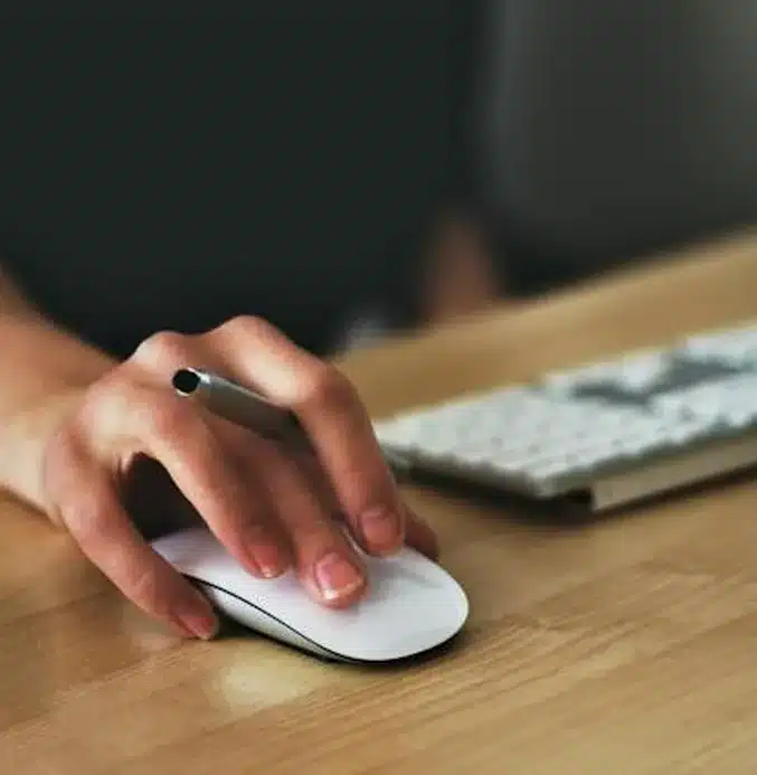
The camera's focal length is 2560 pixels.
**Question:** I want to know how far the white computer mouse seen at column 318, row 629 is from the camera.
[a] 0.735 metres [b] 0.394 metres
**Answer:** [a]

